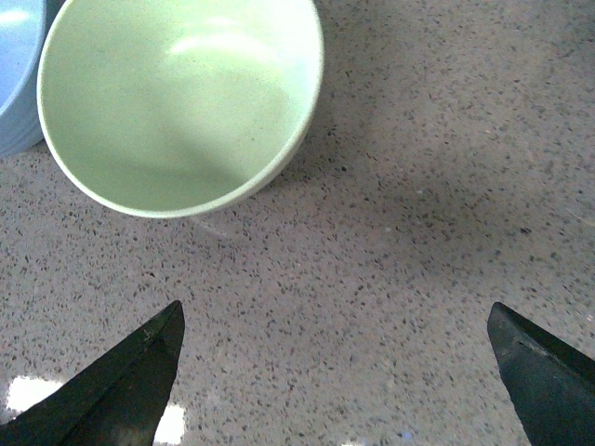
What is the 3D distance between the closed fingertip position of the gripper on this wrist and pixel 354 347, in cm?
10.2

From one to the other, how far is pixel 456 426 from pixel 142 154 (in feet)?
0.714

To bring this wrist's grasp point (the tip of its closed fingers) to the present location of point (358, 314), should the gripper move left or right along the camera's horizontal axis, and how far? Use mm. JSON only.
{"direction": "right", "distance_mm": 24}

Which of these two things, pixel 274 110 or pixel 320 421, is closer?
pixel 320 421

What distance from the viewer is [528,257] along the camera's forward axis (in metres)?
0.184

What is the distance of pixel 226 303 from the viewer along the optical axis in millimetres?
205

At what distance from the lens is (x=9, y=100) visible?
17.4 cm

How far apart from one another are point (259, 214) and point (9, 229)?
163mm

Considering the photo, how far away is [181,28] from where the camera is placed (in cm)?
20.9

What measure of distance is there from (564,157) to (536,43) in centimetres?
6.3

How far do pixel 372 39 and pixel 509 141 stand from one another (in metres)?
0.094

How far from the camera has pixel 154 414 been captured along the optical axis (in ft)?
0.276

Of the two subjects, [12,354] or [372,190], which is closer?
[372,190]

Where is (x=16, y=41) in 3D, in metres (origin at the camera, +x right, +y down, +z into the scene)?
(-0.189, -0.125, 0.246)

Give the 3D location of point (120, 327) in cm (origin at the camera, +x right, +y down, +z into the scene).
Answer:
(-10.3, 5.8, 21.3)

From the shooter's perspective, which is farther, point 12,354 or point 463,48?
point 12,354

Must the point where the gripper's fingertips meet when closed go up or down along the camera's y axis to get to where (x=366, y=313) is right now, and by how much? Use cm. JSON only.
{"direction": "down", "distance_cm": 2.2}

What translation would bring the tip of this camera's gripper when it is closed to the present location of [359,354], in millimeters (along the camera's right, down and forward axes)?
(24, 43, 91)

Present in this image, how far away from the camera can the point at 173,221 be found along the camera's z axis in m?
0.216

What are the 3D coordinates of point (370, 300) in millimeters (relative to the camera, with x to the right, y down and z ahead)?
(38, 38, 193)

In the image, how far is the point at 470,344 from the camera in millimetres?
183

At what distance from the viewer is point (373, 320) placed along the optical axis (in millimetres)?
192

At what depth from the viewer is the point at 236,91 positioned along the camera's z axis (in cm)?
21.8

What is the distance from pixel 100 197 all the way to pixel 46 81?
65mm

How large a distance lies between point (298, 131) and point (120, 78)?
0.123 metres
